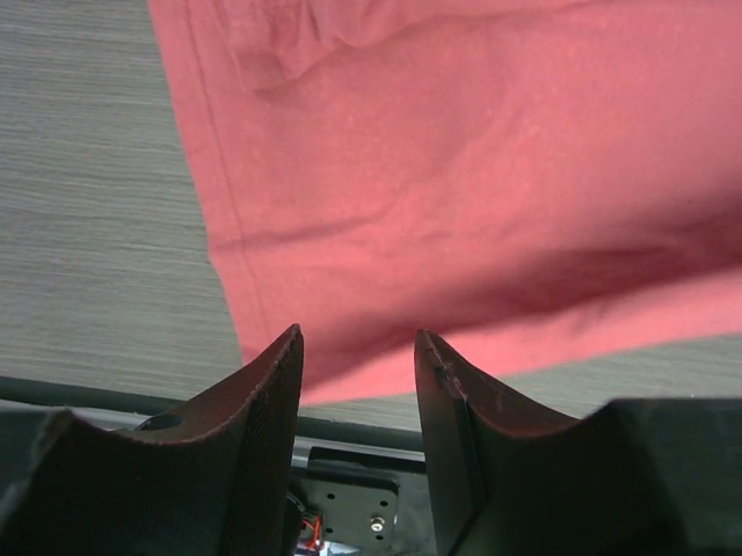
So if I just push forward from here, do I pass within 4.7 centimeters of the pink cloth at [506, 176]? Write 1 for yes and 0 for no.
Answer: 0
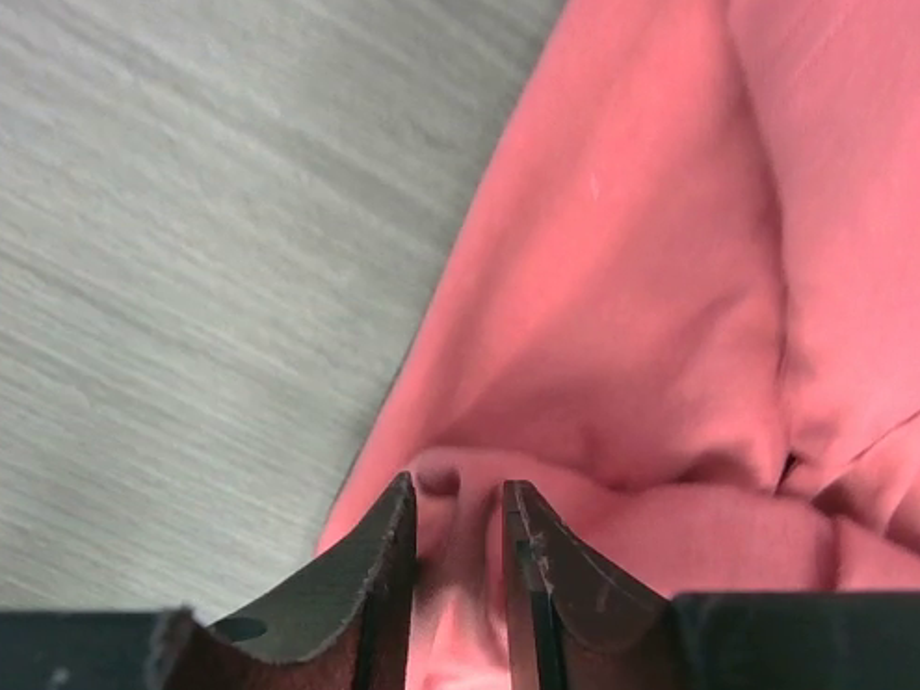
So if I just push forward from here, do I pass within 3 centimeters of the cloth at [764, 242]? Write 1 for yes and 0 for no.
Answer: 0
